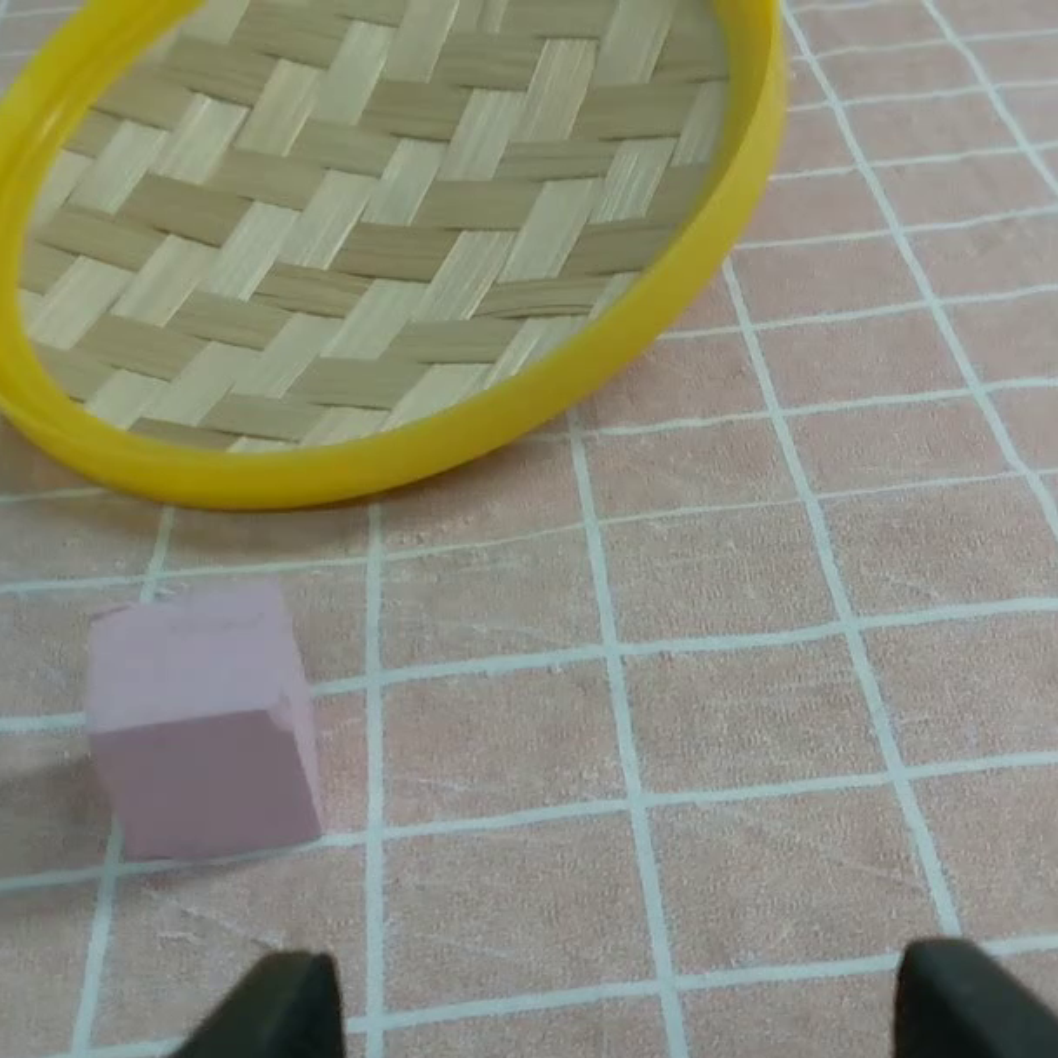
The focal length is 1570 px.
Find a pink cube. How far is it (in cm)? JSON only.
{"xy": [202, 707], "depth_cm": 26.8}
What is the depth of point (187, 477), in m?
0.36
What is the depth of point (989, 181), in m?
0.46
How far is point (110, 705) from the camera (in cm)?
27.1
